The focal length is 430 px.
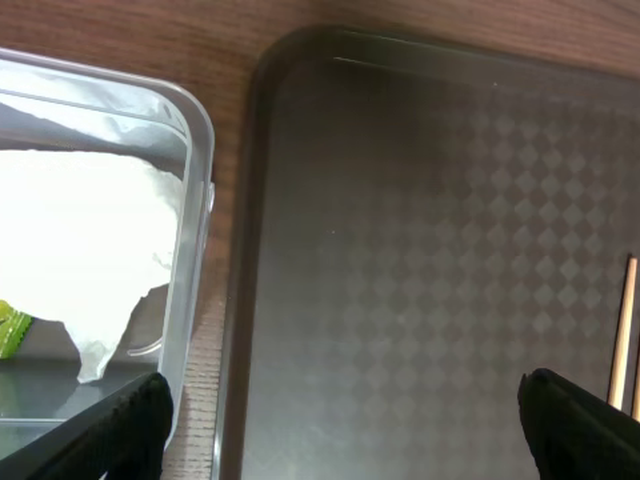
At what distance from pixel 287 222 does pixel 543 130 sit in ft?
0.57

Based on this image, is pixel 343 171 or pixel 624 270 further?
pixel 624 270

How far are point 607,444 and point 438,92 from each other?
23.3cm

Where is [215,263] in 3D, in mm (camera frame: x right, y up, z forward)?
(-56, -13, 240)

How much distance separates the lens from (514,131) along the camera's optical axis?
26.6 centimetres

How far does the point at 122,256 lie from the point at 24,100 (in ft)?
0.29

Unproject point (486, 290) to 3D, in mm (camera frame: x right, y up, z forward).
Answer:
(102, -31, 260)

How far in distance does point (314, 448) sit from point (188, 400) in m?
0.07

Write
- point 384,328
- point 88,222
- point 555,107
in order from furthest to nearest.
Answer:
point 555,107 → point 384,328 → point 88,222

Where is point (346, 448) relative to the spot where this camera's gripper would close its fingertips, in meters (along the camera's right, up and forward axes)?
(0.010, -0.085, 0.150)

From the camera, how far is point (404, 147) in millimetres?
257

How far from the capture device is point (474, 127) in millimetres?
263

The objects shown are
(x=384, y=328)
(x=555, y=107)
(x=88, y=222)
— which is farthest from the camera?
(x=555, y=107)

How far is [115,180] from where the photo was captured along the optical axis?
0.714 ft

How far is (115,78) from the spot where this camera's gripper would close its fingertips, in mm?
123

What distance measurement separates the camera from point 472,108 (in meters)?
0.26

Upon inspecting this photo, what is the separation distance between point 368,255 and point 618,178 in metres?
0.18

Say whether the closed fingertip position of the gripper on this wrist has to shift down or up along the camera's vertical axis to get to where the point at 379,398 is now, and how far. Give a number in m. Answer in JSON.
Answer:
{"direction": "down", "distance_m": 0.058}

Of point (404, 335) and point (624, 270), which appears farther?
point (624, 270)

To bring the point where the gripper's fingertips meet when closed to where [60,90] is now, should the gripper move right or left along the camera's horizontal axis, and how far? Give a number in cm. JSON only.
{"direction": "left", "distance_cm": 9.6}

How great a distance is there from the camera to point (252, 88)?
24.5cm

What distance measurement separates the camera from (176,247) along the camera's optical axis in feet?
0.48

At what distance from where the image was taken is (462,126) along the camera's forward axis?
0.26 metres

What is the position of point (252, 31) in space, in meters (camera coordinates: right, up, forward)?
(-0.038, 0.119, 0.249)

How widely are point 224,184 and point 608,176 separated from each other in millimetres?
246

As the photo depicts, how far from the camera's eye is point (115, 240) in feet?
0.69

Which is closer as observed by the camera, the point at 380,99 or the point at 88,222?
the point at 88,222
